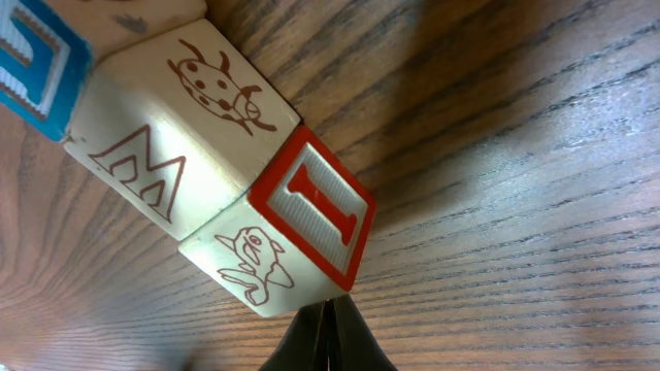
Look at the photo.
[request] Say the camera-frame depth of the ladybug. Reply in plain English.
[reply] The ladybug sits about 0.061 m away.
